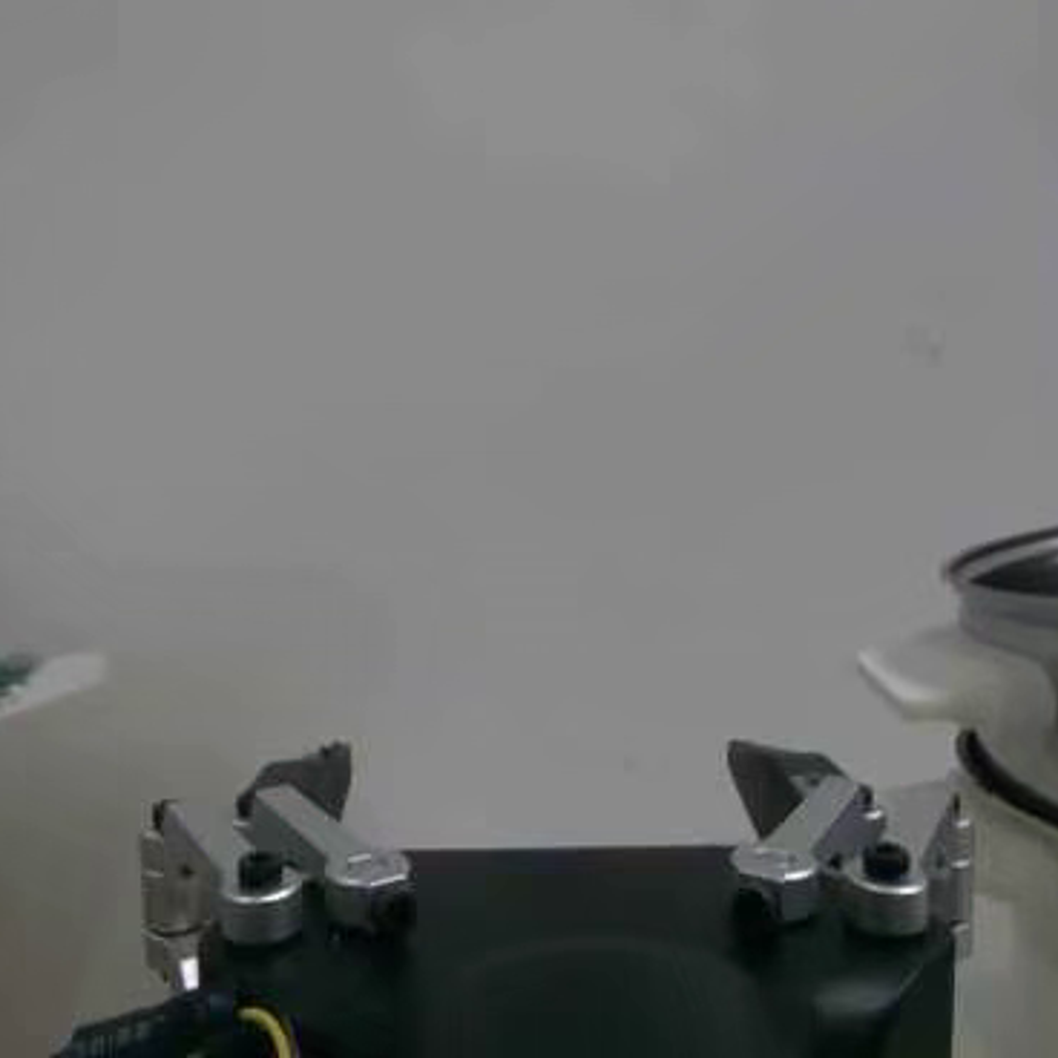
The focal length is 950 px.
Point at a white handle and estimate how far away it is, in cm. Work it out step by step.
Location: (955, 682)
Edge pixels: (858, 660), (1053, 694)
Apparent size = sqrt((1053 - 858)^2 + (694 - 660)^2) = 198 px
Real size: about 6.8 cm
Distance = focal length * real size / apparent size = 950 * 6.8 / 198 = 32.6 cm
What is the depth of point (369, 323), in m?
0.692
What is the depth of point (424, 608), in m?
0.703
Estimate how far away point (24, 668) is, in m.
0.568
